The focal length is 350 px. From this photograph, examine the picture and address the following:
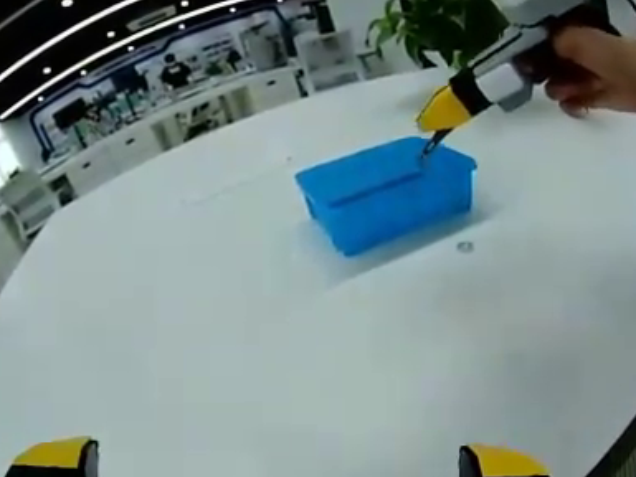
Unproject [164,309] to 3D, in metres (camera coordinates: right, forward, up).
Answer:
(-0.157, 0.329, -0.071)

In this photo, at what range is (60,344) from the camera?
31.9 cm

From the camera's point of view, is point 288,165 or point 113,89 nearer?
point 288,165

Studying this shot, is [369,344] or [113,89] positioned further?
[113,89]

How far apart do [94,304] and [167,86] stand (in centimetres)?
515.9

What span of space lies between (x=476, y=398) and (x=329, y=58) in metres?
2.912

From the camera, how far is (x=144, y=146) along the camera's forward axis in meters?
2.347

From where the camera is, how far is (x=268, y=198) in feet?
1.601

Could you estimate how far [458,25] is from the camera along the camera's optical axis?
1.820 feet

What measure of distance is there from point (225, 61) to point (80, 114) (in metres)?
2.377

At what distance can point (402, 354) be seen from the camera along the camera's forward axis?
225 millimetres

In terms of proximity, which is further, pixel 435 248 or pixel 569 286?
pixel 435 248

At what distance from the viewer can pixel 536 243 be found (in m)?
0.283

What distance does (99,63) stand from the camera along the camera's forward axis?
425.8 cm

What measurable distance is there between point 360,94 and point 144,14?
5.194 meters

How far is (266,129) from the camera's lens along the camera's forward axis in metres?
0.865

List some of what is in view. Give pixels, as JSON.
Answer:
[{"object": "container", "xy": [387, 192]}]

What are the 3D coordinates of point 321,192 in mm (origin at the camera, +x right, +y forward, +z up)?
(4, 405, 54)
